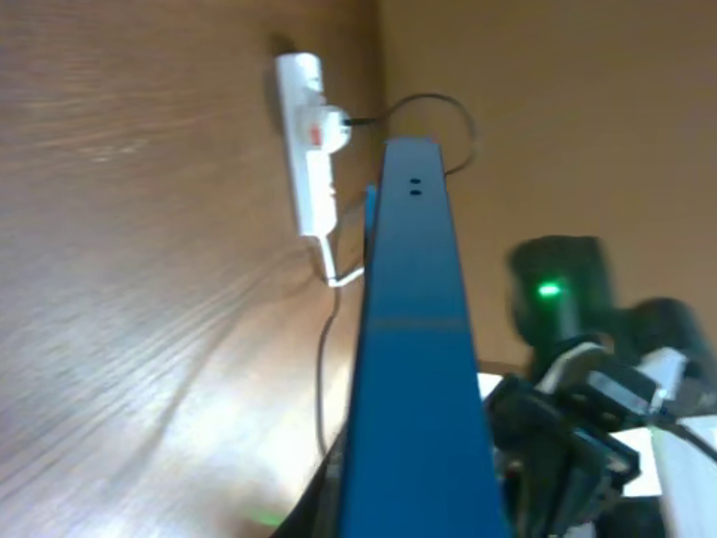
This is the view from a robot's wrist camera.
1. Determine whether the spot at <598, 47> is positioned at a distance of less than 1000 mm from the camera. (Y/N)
Y
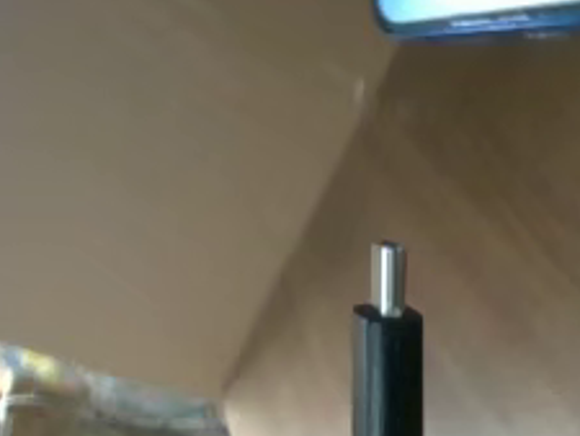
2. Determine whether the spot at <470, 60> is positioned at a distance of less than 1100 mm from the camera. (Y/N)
Y
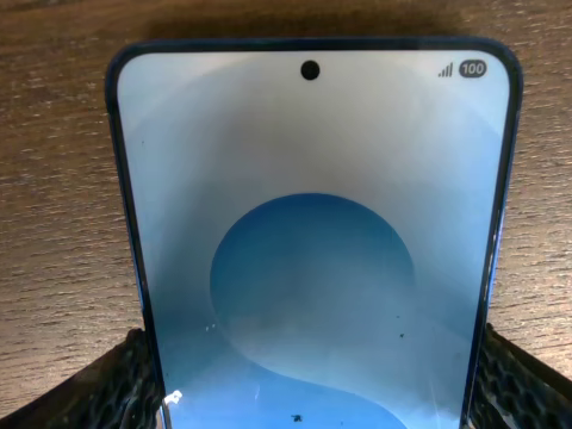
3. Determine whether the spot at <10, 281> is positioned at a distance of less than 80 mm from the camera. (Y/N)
N
